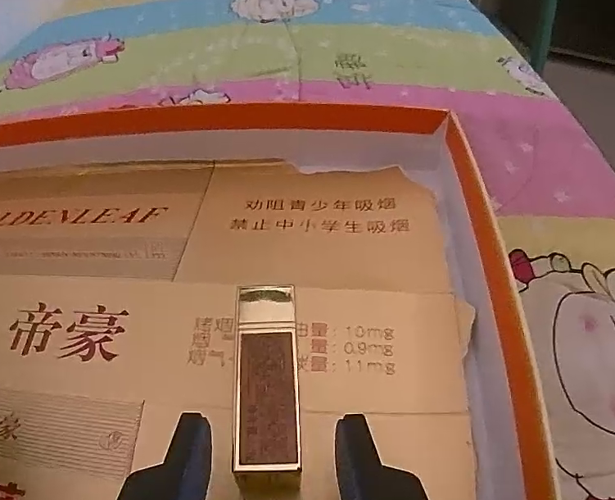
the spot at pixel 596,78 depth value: 167 cm.
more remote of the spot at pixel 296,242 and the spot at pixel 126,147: The spot at pixel 126,147.
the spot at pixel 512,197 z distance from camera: 23 cm.
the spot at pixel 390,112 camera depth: 23 cm.
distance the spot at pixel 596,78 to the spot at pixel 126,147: 199 cm.
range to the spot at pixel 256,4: 46 cm.
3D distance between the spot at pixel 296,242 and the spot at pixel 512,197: 11 cm.
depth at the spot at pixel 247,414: 13 cm.
